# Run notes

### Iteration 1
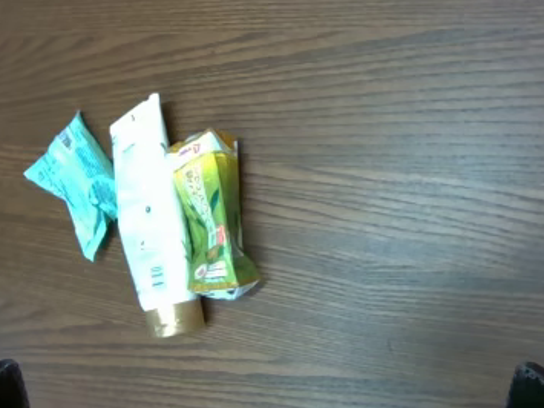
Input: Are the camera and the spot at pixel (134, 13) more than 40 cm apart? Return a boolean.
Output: true
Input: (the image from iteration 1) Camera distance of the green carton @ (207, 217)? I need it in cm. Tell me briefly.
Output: 40.2 cm or so.

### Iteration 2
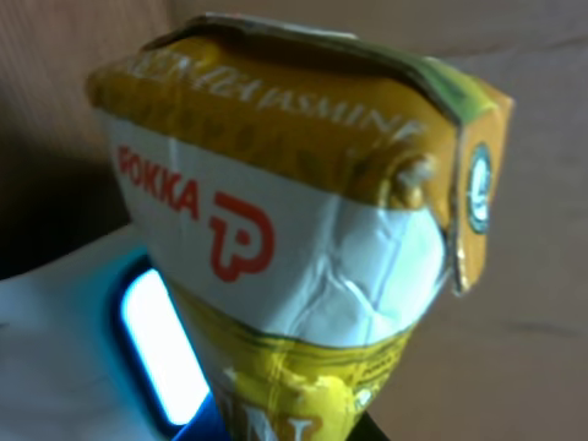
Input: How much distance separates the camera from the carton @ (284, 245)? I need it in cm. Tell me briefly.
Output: Depth: 5.7 cm.
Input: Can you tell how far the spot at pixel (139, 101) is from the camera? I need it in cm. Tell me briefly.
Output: Roughly 6.4 cm.

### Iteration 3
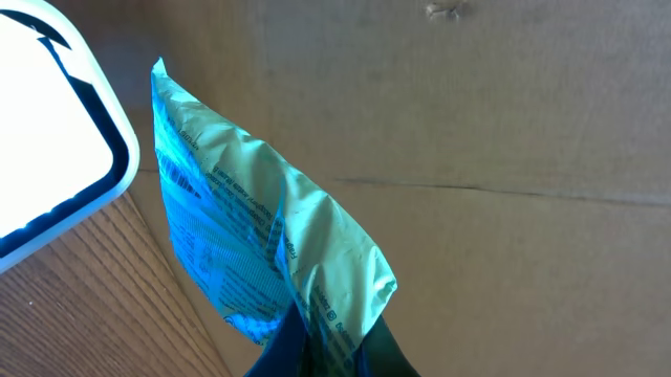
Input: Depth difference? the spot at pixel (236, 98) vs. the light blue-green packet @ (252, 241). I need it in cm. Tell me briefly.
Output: About 12.5 cm.
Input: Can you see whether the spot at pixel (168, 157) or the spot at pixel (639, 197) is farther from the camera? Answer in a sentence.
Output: It would be the spot at pixel (639, 197).

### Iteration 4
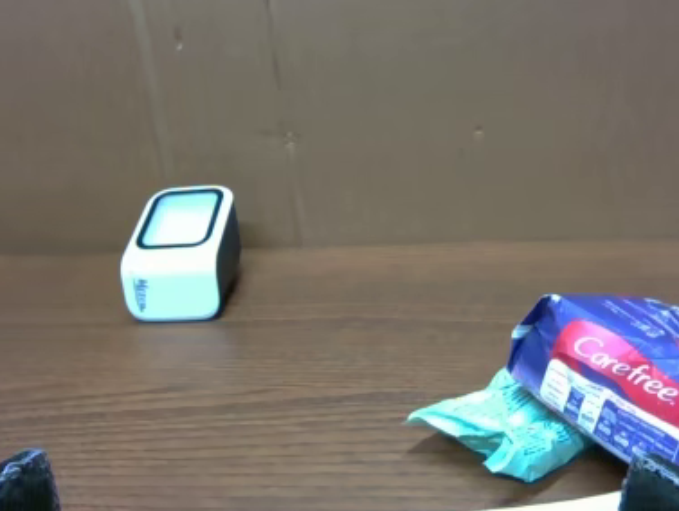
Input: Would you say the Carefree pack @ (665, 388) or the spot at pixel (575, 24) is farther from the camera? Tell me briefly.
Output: Looks like the spot at pixel (575, 24).
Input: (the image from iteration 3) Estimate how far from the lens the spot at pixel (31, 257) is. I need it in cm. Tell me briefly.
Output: Maybe 19.6 cm.
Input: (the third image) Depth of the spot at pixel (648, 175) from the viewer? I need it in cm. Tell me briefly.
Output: 18.5 cm or so.
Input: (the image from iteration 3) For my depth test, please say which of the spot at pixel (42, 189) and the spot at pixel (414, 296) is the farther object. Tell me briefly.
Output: Farther: the spot at pixel (414, 296)
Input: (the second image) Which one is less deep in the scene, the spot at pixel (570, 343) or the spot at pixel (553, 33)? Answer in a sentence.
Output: I'd say the spot at pixel (553, 33).
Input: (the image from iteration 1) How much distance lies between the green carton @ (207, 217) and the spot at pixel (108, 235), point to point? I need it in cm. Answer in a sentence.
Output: It comes to 13.6 cm.
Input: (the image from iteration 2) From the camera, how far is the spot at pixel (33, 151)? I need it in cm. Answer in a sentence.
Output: The spot at pixel (33, 151) sits about 14.0 cm away.
